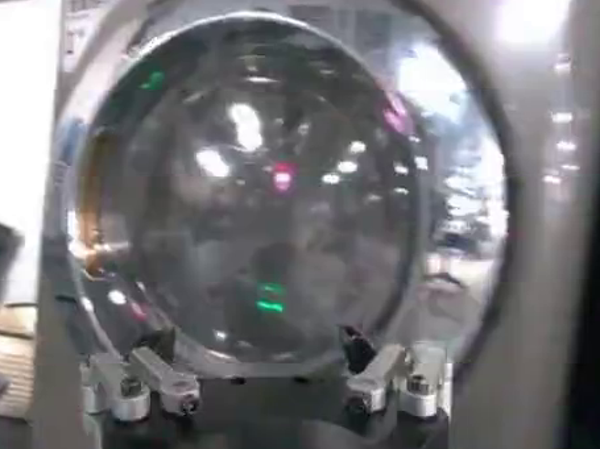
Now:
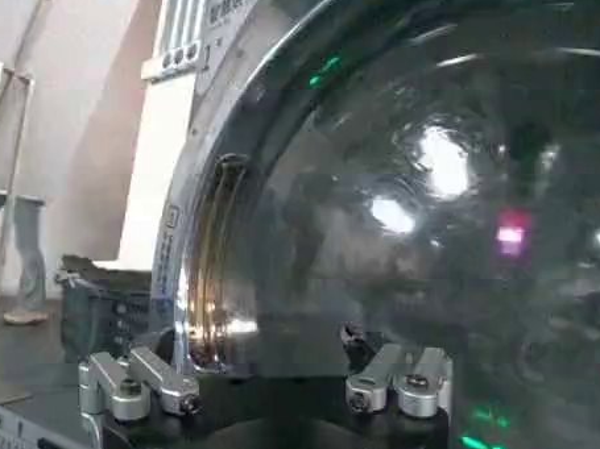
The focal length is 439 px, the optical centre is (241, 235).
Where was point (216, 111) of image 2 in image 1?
[90, 94]
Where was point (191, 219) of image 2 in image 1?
[78, 173]
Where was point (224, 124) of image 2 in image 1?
[98, 105]
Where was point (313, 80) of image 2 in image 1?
[162, 79]
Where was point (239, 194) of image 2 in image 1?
[110, 154]
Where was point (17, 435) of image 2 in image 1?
out of view
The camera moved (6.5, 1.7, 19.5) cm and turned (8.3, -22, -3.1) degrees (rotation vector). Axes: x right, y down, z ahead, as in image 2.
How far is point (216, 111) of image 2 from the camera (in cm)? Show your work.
In image 1: (90, 94)
Lens distortion: small
Corrected for the turn = (90, 94) rotated by (-8.3, 22, 3.1) degrees = (272, 164)
Disparity in x = 272 − 216 = 56 px
Pixels from centre = 272 − 241 = 31 px
Depth = (focal length × move right − pixels from centre × move ahead) ÷ disparity = (439 × 6.5 − 31 × 19.5) ÷ 56 = (2853.5 − 604.5) ÷ 56 = 2249 ÷ 56 = 40.2 cm
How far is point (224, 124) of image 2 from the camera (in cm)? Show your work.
In image 1: (98, 105)
Lens distortion: small
Corrected for the turn = (98, 105) rotated by (-8.3, 22, 3.1) degrees = (278, 174)
Disparity in x = 278 − 224 = 54 px
Pixels from centre = 278 − 241 = 37 px
Depth = (focal length × move right − pixels from centre × move ahead) ÷ disparity = (439 × 6.5 − 37 × 19.5) ÷ 54 = (2853.5 − 721.5) ÷ 54 = 2132 ÷ 54 = 39.5 cm
